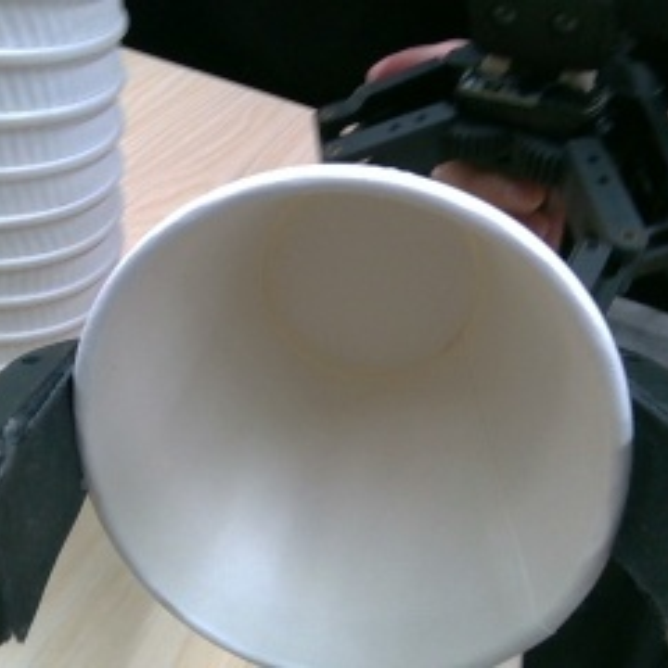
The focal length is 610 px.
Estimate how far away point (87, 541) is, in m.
0.22
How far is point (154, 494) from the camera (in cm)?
9.4
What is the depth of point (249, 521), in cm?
10.3
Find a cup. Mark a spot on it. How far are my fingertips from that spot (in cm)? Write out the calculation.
Where the fingertips would meet: at (316, 374), depth ≈ 11.4 cm
Cup: at (352, 396), depth ≈ 13.2 cm
Forward = object depth − fingertip depth = 13.2 − 11.4 = 1.8 cm
Right of the fingertips ≈ 0.9 cm
Down from the fingertips ≈ 0.6 cm
Distance = √(forward² + right² + down²) = √(1.8² + 0.9² + 0.6²) = 2.1 cm
